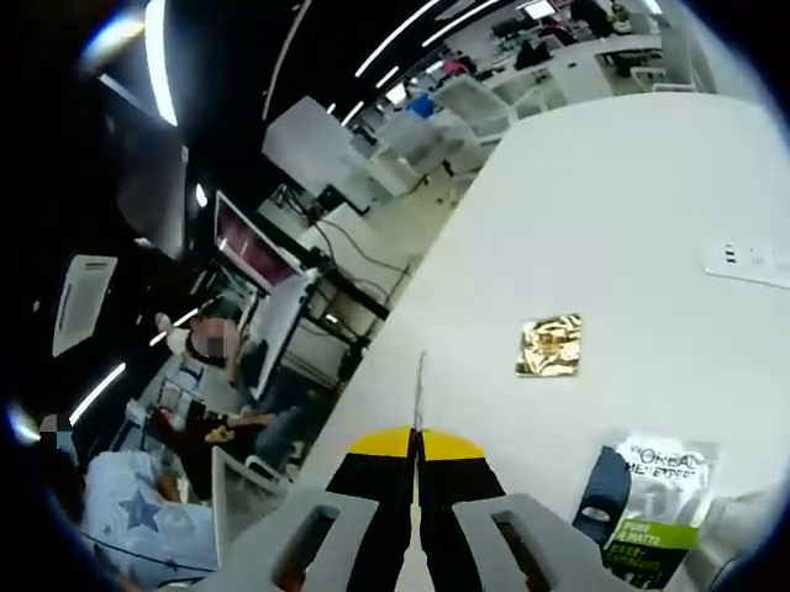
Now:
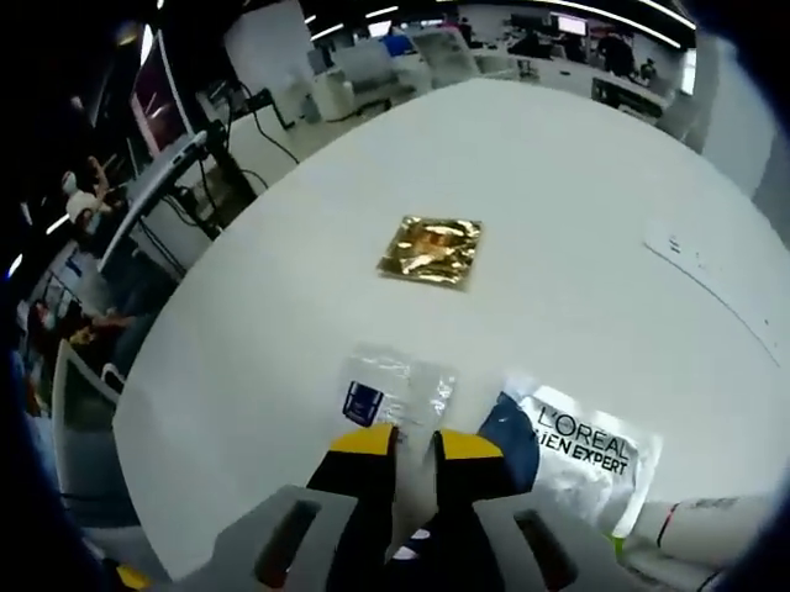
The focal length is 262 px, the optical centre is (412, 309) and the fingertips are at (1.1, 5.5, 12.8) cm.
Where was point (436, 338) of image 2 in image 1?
[564, 418]
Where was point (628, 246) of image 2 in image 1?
[692, 281]
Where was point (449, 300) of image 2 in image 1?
[570, 386]
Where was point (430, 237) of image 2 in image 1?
[547, 338]
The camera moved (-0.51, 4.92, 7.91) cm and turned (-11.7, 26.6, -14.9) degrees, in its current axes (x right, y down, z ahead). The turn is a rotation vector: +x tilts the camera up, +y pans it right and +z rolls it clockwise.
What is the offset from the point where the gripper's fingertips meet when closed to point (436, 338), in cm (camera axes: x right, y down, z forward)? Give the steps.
Match in image 1: (564, 418)
Lens distortion: too large to triangulate
Depth ≈ 15.2 cm
Right of the camera = (x - centre x) × depth / focal length = (436 - 412) × 15.2 / 262 = 1.4 cm
Down from the camera = (y - centre y) × depth / focal length = (338 - 309) × 15.2 / 262 = 1.7 cm
From the fingertips = (right, down, depth) - fingertips = (1.4, 1.7, 15.2) - (1.1, 5.5, 12.8) = (0.3, -3.8, 2.4) cm
Is that point where the fingertips would close? no
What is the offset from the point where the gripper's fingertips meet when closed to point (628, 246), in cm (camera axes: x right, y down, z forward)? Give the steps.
Match in image 1: (692, 281)
Lens distortion: too large to triangulate
Depth ≈ 15.9 cm
Right of the camera ≈ 18.2 cm
Down from the camera ≈ -5.3 cm
From the fingertips = (right, down, depth) - fingertips = (18.2, -5.3, 15.9) - (1.1, 5.5, 12.8) = (17.1, -10.8, 3.1) cm
Is that point where the fingertips would close? no
